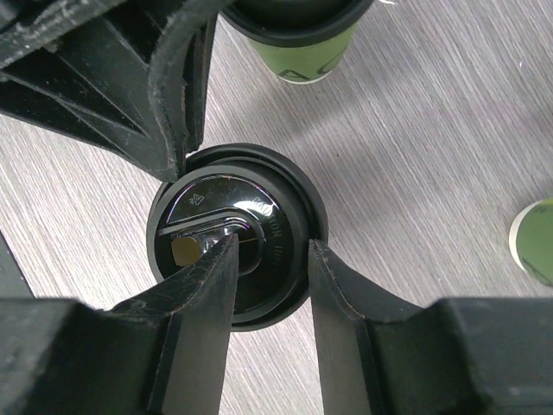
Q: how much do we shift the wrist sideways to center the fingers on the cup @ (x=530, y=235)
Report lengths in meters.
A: 0.167 meters right
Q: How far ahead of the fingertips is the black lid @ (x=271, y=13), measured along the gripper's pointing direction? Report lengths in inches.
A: Roughly 3.2 inches
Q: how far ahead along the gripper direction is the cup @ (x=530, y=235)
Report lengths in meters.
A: Roughly 0.044 meters
